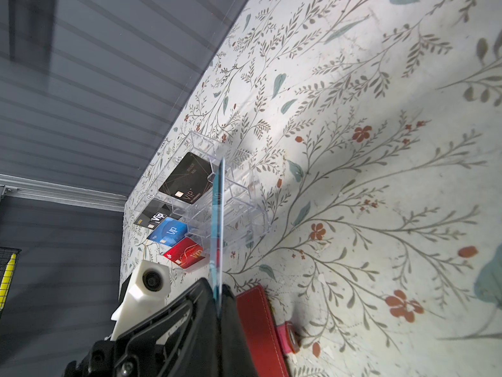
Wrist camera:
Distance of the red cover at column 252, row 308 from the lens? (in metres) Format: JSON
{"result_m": 0.240}
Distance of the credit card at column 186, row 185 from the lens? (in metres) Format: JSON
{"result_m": 0.280}
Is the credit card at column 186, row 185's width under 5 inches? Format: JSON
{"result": true}
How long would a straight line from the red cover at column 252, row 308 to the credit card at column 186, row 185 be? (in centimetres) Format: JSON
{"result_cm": 15.7}
